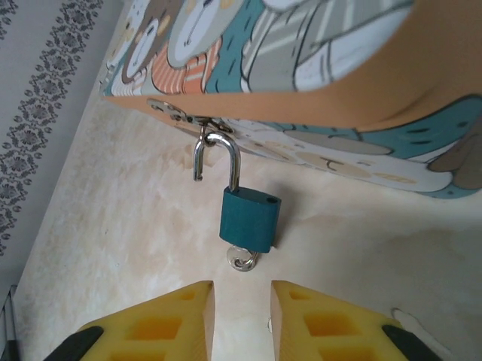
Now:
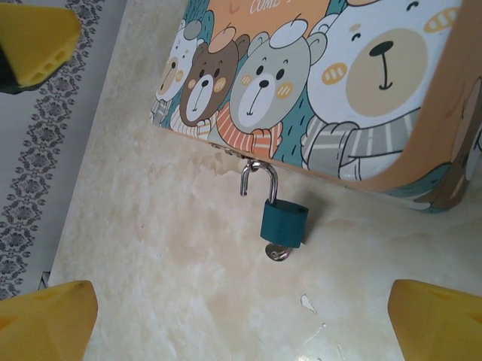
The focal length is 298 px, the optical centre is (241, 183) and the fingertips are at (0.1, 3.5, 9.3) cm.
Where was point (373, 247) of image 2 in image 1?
[365, 250]
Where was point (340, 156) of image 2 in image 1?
[297, 51]
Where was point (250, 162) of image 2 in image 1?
[204, 133]
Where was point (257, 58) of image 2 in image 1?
out of view
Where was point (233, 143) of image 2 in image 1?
[163, 86]
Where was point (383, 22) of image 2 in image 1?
out of view
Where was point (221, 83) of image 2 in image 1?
[165, 22]
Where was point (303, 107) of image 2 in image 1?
[252, 4]
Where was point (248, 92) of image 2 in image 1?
[190, 19]
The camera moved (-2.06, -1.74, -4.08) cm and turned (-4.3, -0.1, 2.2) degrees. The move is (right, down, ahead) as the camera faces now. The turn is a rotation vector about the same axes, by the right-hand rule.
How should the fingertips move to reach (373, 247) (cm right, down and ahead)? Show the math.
Same point in image 1: (365, 250)
Lens distortion: small
With the camera's turn undone = (365, 250) rotated by (4.3, 0.1, -2.2) degrees = (366, 222)
Parallax in y = 222 - 247 = -25 px
Pixels from centre = 222 - 183 = 39 px
Depth = (focal length × move down - pixels from centre × move ahead) / parallax = (298 × (-1.74) - 39 × (-4.08)) / (-25) = (-518.52 - (-159.12)) / (-25) = -359.4 / (-25) = 14.4 cm
Right of the camera = (x - centre x) × depth / focal length = (373 - 241) × 14.4 / 298 = 6.4 cm
Down from the camera = (y - centre y) × depth / focal length = (247 - 183) × 14.4 / 298 = 3.1 cm
From the fingertips = (right, down, depth) - fingertips = (6.4, 3.1, 14.4) - (0.1, 3.5, 9.3) = (6.3, -0.4, 5.1) cm
If I closed now, would that point be between the fingertips? no
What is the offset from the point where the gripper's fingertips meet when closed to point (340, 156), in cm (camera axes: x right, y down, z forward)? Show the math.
Same point in image 1: (297, 51)
Lens distortion: small
With the camera's turn undone = (297, 51) rotated by (4.3, 0.1, -2.2) degrees = (294, 21)
Parallax in y = 21 - 156 = -135 px
Pixels from centre = 21 - 183 = -162 px
Depth = (focal length × move down - pixels from centre × move ahead) / parallax = (298 × (-1.74) - (-162) × (-4.08)) / (-135) = (-518.52 - 660.96) / (-135) = -1179.48 / (-135) = 8.7 cm
Right of the camera = (x - centre x) × depth / focal length = (340 - 241) × 8.7 / 298 = 2.9 cm
Down from the camera = (y - centre y) × depth / focal length = (156 - 183) × 8.7 / 298 = -0.8 cm
From the fingertips = (right, down, depth) - fingertips = (2.9, -0.8, 8.7) - (0.1, 3.5, 9.3) = (2.8, -4.3, -0.6) cm
If I closed now, would that point be between the fingertips? no
